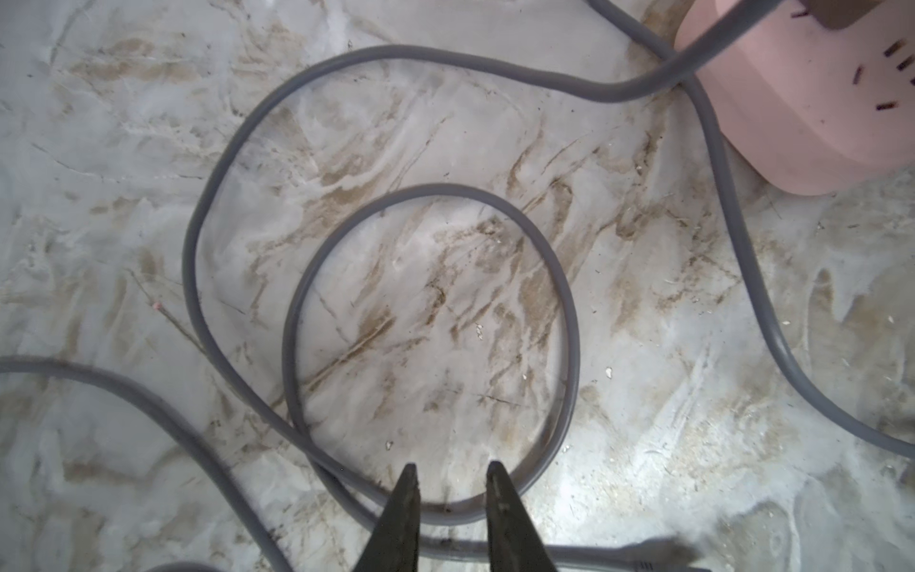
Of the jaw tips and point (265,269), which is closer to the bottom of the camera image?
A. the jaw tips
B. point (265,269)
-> A
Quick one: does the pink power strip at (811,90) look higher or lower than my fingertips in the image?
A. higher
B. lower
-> A
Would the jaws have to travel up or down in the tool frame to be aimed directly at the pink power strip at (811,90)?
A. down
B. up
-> B
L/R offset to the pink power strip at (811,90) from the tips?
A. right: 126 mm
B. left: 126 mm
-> A
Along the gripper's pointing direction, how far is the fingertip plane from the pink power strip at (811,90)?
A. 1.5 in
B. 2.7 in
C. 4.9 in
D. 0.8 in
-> B
